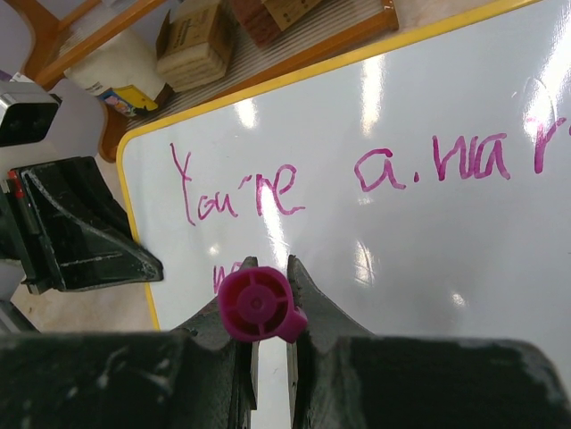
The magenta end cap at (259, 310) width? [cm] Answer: 1.6 cm
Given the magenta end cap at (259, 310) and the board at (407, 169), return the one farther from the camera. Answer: The board
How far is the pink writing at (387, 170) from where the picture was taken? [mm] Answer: 173 mm
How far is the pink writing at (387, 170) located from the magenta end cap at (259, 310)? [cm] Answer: 11.9 cm
